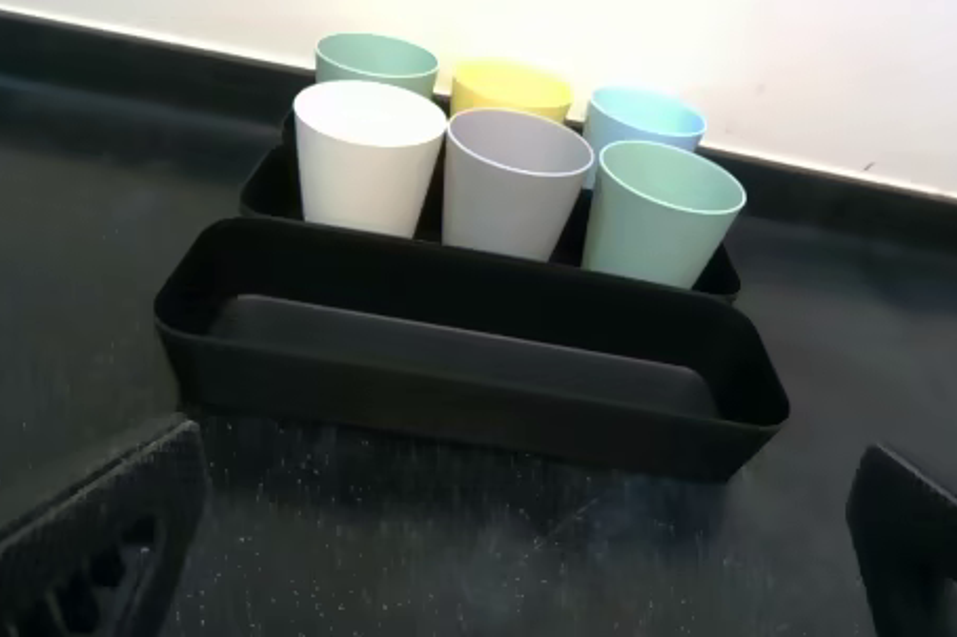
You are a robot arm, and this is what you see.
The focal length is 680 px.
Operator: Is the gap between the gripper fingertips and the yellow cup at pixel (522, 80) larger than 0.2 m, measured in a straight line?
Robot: yes
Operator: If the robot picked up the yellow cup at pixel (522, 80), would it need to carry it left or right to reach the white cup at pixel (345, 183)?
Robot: left
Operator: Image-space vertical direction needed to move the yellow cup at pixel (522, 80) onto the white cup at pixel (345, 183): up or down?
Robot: down
